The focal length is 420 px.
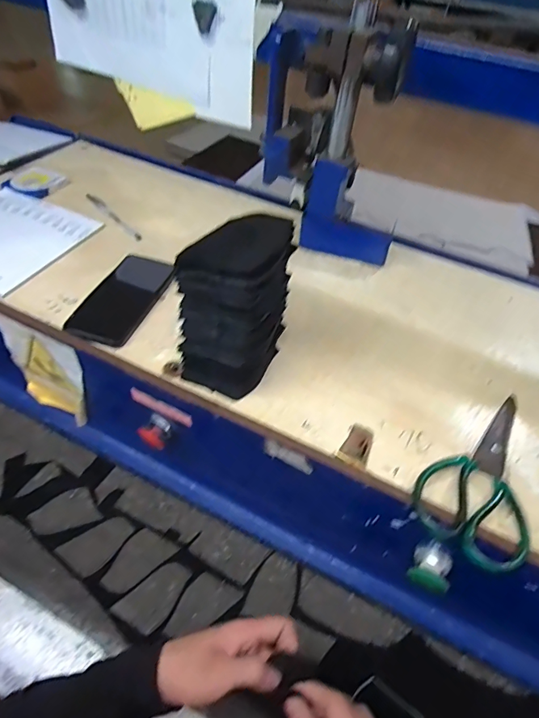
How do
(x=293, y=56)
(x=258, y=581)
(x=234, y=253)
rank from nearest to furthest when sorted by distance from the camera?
1. (x=234, y=253)
2. (x=293, y=56)
3. (x=258, y=581)

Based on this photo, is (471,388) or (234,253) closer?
(234,253)

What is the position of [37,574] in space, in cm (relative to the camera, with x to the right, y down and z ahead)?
(-32.9, 30.5, 59.6)

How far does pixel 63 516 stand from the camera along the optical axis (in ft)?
2.143

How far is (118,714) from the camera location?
0.362m

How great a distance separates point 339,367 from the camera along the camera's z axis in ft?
1.627

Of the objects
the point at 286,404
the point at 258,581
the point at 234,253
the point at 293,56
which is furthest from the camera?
the point at 258,581

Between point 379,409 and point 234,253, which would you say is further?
point 379,409

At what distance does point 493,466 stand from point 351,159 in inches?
16.71

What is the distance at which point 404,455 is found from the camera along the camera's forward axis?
0.424m

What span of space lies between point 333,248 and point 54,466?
0.576 metres

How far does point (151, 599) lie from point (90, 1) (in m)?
0.877

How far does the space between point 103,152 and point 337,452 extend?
72.2 cm

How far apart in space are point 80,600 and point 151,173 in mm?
681

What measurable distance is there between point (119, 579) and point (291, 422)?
15.06 inches

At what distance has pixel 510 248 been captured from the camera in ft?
5.035

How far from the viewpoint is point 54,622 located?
0.588 m

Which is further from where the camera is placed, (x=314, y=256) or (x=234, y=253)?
(x=314, y=256)

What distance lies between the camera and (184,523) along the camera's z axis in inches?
26.08

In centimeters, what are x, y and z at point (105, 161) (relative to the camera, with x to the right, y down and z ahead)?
(-30.1, -36.2, 77.2)

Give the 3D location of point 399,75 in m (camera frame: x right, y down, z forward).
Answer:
(0.135, -0.297, 0.440)

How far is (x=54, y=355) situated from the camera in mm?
516

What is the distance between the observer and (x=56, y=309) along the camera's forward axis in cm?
51.3
